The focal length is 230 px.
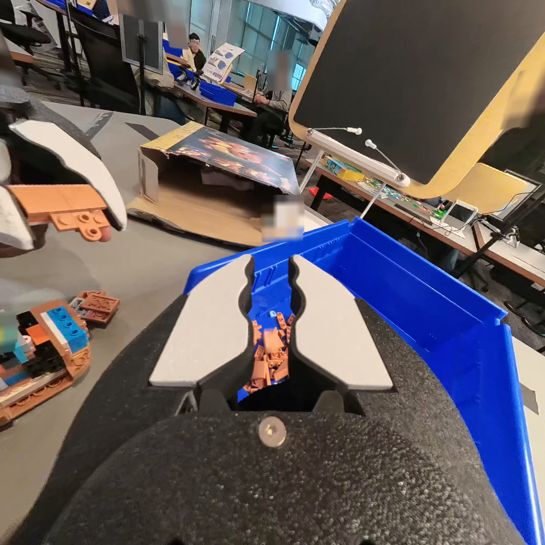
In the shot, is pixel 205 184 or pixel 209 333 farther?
pixel 205 184

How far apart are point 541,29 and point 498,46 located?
42mm

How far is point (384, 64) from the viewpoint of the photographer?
381 mm

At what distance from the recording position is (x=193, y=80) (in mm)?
2247

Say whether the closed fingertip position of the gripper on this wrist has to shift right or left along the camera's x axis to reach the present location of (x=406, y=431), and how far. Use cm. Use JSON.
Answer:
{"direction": "right", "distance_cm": 3.2}

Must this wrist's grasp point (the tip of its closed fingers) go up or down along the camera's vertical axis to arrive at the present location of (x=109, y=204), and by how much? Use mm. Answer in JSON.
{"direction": "up", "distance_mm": 30}

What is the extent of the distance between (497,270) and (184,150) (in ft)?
5.733

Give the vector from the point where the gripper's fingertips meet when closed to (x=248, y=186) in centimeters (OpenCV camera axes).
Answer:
(-5.3, -18.3, 36.5)

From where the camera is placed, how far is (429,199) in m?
1.852

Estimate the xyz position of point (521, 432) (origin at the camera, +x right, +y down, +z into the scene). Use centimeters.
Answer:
(15.3, 9.9, 14.1)

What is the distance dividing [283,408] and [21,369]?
181 mm

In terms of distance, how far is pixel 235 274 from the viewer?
4.22 inches

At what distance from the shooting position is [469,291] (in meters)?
0.281

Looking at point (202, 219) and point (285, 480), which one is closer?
point (285, 480)

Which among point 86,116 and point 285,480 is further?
point 86,116

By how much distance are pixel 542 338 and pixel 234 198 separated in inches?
138.40

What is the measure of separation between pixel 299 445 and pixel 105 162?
0.549 meters

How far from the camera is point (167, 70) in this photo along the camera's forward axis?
72.20 inches

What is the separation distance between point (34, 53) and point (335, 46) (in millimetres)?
5121

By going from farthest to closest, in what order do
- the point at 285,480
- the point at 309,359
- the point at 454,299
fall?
the point at 454,299 → the point at 309,359 → the point at 285,480

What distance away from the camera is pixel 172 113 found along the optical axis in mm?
2213

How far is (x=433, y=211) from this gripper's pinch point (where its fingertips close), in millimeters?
2038

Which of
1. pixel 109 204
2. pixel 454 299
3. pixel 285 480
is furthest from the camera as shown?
pixel 454 299

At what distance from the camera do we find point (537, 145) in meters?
2.443

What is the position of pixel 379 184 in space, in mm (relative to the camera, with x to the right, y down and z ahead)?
(846, -699, 1814)

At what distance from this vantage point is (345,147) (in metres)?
0.418

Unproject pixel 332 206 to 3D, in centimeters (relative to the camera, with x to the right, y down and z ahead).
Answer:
(81.7, -89.5, 311.3)
